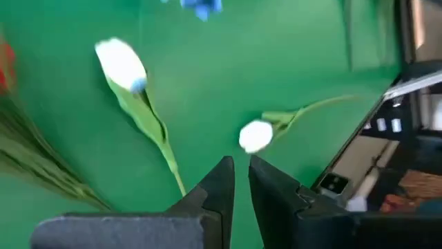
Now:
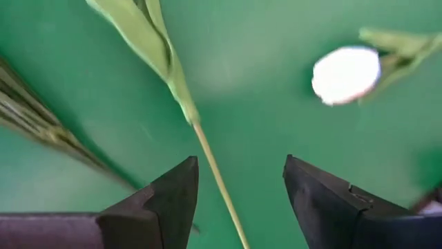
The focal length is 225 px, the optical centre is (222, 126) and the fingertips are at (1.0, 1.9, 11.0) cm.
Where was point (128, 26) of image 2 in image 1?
[145, 119]
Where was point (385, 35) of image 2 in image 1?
[274, 114]
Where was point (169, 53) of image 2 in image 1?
[164, 131]
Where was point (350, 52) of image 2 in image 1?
[258, 123]
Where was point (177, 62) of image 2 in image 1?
[167, 137]
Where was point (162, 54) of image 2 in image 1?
[160, 132]
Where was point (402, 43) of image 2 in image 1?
[282, 117]
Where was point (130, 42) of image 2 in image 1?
[142, 126]
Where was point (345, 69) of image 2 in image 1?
[256, 134]
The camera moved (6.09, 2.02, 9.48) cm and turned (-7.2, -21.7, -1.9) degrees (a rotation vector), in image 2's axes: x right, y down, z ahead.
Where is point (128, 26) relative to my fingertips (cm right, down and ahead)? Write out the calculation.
Same point in image 1: (145, 119)
Lens distortion: small
With the camera's turn undone = (145, 119) rotated by (7.2, 21.7, 1.9) degrees = (233, 90)
Disparity in x = 233 − 128 = 105 px
Pixels from centre = 233 − 222 = 11 px
Depth = (focal length × move right − pixels from centre × move ahead) / disparity = (225 × 6.09 − 11 × 9.48) / 105 = (1370.25 − 104.28) / 105 = 1265.97 / 105 = 12.1 cm
Right of the camera = (x − centre x) × depth / focal length = (128 − 222) × 12.1 / 225 = -5.1 cm
Down from the camera = (y − centre y) × depth / focal length = (26 − 126) × 12.1 / 225 = -5.4 cm
From the fingertips = (right, down, depth) − fingertips = (-5.1, -5.4, 12.1) − (1.0, 1.9, 11.0) = (-6.1, -7.3, 1.1) cm
If I closed now, would that point be between the fingertips? no
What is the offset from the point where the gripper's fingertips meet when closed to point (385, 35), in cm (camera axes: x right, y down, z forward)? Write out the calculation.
Same point in image 1: (274, 114)
Lens distortion: small
With the camera's turn undone = (274, 114) rotated by (7.2, 21.7, 1.9) degrees = (381, 84)
Disparity in y = 84 − 35 = 49 px
Pixels from centre = 84 − 126 = -42 px
Depth = (focal length × move down − pixels from centre × move ahead) / disparity = (225 × 2.02 − (-42) × 9.48) / 49 = (454.5 − (-398.16)) / 49 = 852.66 / 49 = 17.4 cm
Right of the camera ≈ 12.8 cm
Down from the camera ≈ -7.1 cm
From the fingertips = (right, down, depth) − fingertips = (12.8, -7.1, 17.4) − (1.0, 1.9, 11.0) = (11.8, -9.0, 6.4) cm
If I closed now, would that point be between the fingertips? no
